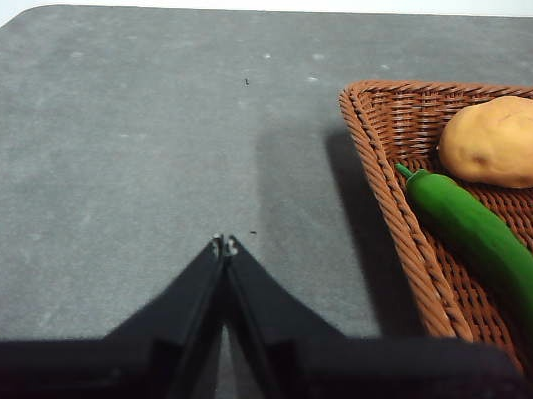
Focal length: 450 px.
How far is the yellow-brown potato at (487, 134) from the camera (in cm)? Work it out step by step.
Physical span ≈ 5.6 cm
Edges: (487, 102), (487, 182)
Span in the image = 182 - 102 = 80 px
Distance = focal length * physical span / span in the image = 450 * 5.6 / 80 = 31.5 cm
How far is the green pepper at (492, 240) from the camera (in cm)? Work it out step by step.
Physical span ≈ 3.0 cm
Edges: (465, 263), (508, 228)
Span in the image = sqrt((508 - 465)^2 + (263 - 228)^2) = 55 px
Distance = focal length * physical span / span in the image = 450 * 3.0 / 55 = 24.5 cm
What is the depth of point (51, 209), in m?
0.319
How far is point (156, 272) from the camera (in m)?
0.273
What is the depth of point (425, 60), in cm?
56.9
